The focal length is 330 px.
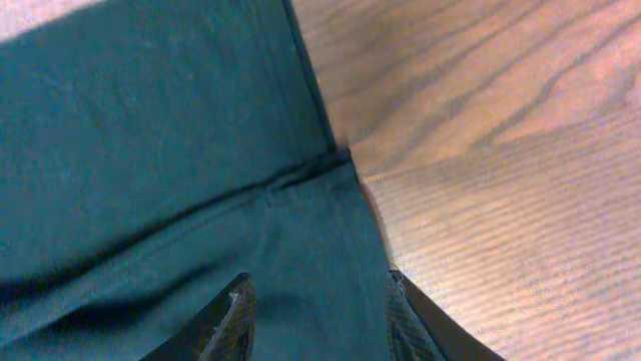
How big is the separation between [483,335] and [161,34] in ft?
0.80

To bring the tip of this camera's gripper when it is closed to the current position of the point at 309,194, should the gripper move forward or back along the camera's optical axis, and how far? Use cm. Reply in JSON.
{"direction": "forward", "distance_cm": 8.5}

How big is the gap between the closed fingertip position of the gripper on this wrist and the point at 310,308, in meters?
0.09

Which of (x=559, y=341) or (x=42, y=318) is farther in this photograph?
(x=42, y=318)

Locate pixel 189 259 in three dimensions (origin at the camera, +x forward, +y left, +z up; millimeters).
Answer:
(186, 73, -46)

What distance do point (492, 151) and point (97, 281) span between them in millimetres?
236

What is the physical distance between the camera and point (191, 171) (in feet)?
0.61

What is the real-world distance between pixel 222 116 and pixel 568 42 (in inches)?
7.39

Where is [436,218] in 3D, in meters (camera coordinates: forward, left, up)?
(0.174, -0.064, -0.021)

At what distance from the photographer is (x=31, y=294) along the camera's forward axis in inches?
7.68

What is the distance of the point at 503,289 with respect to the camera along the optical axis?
172 millimetres

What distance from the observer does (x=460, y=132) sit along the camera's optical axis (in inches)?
6.79

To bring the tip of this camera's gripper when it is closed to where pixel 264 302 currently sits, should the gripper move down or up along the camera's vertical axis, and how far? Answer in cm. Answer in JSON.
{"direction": "down", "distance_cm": 3.5}

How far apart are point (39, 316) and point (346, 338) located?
0.18 metres

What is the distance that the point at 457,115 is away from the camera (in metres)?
0.17

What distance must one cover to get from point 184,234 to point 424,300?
0.15 m

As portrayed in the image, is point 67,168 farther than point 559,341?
Yes

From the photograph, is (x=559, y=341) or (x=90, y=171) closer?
(x=559, y=341)

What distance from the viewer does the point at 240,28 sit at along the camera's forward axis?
181 mm

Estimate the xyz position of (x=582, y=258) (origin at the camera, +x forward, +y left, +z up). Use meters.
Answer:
(0.168, -0.138, -0.041)

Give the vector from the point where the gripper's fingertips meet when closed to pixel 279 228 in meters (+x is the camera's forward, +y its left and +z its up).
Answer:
(0.087, 0.021, 0.007)

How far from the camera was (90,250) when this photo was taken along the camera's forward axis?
0.19 metres

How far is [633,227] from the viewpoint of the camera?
166mm

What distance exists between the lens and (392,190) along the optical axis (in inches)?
6.93

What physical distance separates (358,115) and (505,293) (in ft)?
0.40
